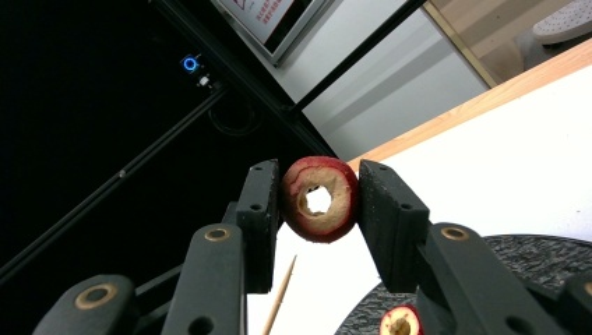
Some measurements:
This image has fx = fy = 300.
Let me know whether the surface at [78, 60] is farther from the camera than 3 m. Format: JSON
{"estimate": false}
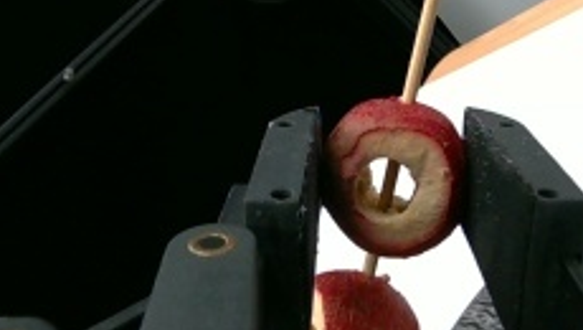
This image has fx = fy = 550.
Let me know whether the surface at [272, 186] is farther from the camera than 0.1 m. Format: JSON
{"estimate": false}
